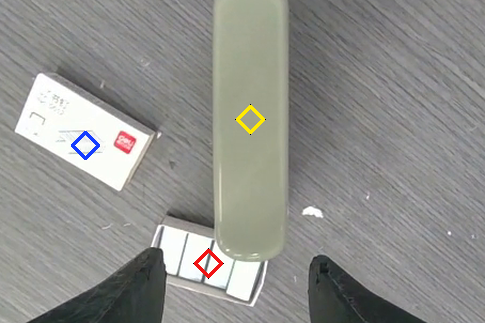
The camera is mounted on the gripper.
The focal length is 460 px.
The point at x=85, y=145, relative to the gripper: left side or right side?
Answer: Relative to the gripper, the point at x=85, y=145 is on the left.
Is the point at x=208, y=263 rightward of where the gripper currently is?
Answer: No
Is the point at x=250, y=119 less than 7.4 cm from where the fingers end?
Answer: Yes
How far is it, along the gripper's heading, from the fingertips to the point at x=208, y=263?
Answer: The approach-axis offset between the TCP and the point at x=208, y=263 is 4.3 cm.
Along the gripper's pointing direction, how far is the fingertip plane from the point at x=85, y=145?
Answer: Along the tool axis, the point at x=85, y=145 sits beyond the tool tip by 7.1 cm.
